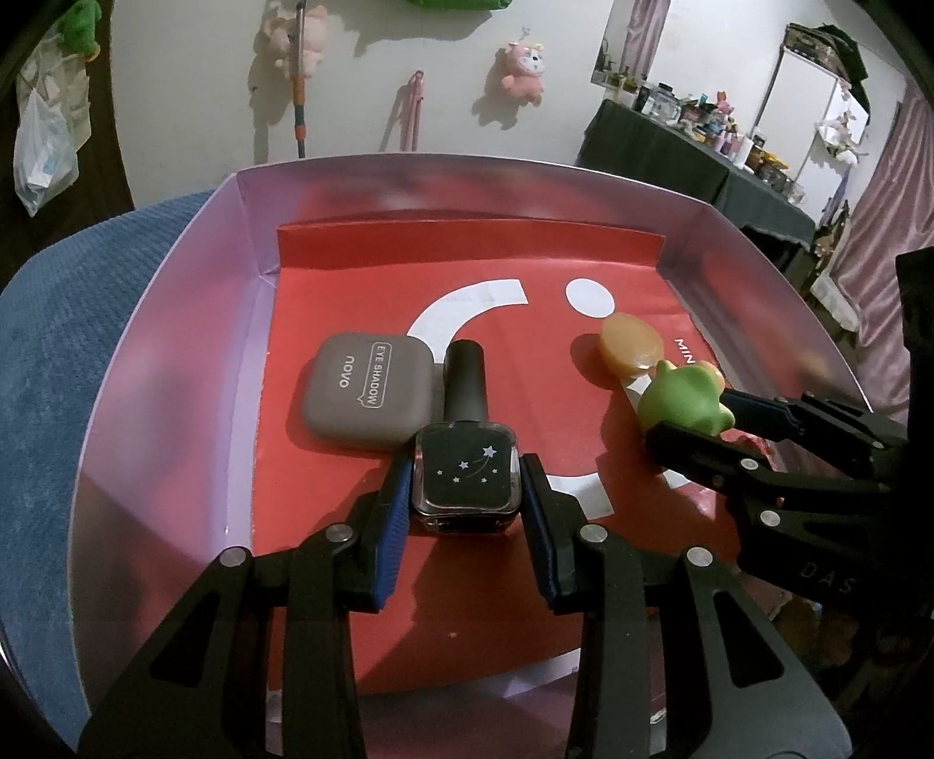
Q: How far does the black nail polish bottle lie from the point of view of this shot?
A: Its depth is about 11 centimetres.
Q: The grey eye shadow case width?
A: About 5 centimetres across.
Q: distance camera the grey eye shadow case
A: About 13 centimetres from the camera.
